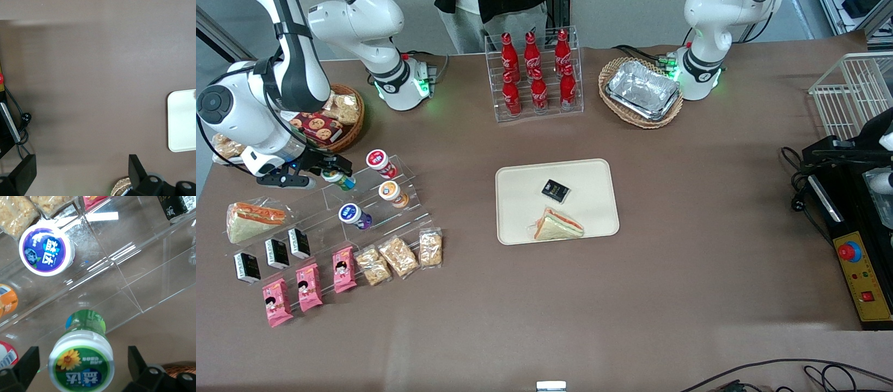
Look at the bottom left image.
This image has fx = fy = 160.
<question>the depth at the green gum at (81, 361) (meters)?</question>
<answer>It's 0.123m away.</answer>
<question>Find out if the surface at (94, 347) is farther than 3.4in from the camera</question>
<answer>Yes</answer>
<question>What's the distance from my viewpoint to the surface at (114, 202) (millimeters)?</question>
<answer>Approximately 310mm.</answer>
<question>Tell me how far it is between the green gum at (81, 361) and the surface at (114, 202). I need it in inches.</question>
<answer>~11.9in</answer>
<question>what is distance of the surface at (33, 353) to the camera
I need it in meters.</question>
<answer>The depth is 0.127m.</answer>
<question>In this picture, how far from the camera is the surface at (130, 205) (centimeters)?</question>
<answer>Depth: 31.2cm.</answer>
